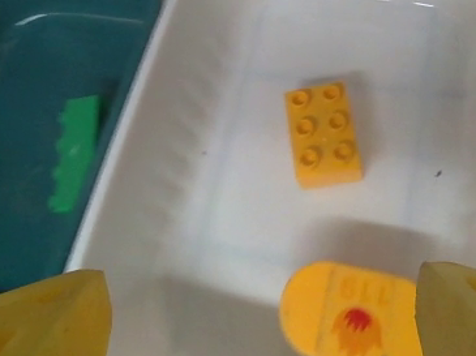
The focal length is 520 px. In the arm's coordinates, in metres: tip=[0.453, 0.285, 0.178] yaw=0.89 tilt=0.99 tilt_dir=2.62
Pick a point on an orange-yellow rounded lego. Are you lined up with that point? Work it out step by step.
Orange-yellow rounded lego: at (346, 317)
Going straight down, the gripper lands at: (335, 345)
Offset right in the picture ≈ 0.005 m
Offset up in the picture ≈ 0.011 m
Picture right, in the arm's axes = (cos(yaw), sin(yaw)) = (cos(0.89), sin(0.89)) = (0.629, 0.777)
Picture up, in the arm's axes = (-sin(yaw), cos(yaw)) = (-0.777, 0.629)
Move = offset right × picture right + offset up × picture up = 0.005 × (0.629, 0.777) + 0.011 × (-0.777, 0.629) = (-0.005, 0.011) m
Goal = tip + move = (0.453, 0.285) + (-0.005, 0.011) = (0.448, 0.296) m
Length of the move = √((-0.005)² + 0.011²) = 0.012 m
Lined up (within 0.02 m)? 0.012 < 0.02, so yes
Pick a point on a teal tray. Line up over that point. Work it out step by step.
Teal tray: at (33, 24)
Going straight down, the gripper lands at: (335, 345)
Offset right in the picture ≈ -0.189 m
Offset up in the picture ≈ 0.207 m
Picture right, in the arm's axes = (cos(yaw), sin(yaw)) = (cos(0.89), sin(0.89)) = (0.629, 0.777)
Picture up, in the arm's axes = (-sin(yaw), cos(yaw)) = (-0.777, 0.629)
Move = offset right × picture right + offset up × picture up = -0.189 × (0.629, 0.777) + 0.207 × (-0.777, 0.629) = (-0.280, -0.017) m
Goal = tip + move = (0.453, 0.285) + (-0.280, -0.017) = (0.173, 0.268) m
Length of the move = √((-0.280)² + (-0.017)²) = 0.281 m
Lined up before moving (within 0.02 m)? 0.281 ≥ 0.02, so no
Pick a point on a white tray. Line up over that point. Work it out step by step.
White tray: at (395, 0)
Going straight down, the gripper lands at: (335, 345)
Offset right in the picture ≈ 0.048 m
Offset up in the picture ≈ 0.178 m
Picture right, in the arm's axes = (cos(yaw), sin(yaw)) = (cos(0.89), sin(0.89)) = (0.629, 0.777)
Picture up, in the arm's axes = (-sin(yaw), cos(yaw)) = (-0.777, 0.629)
Move = offset right × picture right + offset up × picture up = 0.048 × (0.629, 0.777) + 0.178 × (-0.777, 0.629) = (-0.108, 0.149) m
Goal = tip + move = (0.453, 0.285) + (-0.108, 0.149) = (0.345, 0.434) m
Length of the move = √((-0.108)² + 0.149²) = 0.184 m
Lined up before moving (within 0.02 m)? 0.184 ≥ 0.02, so no
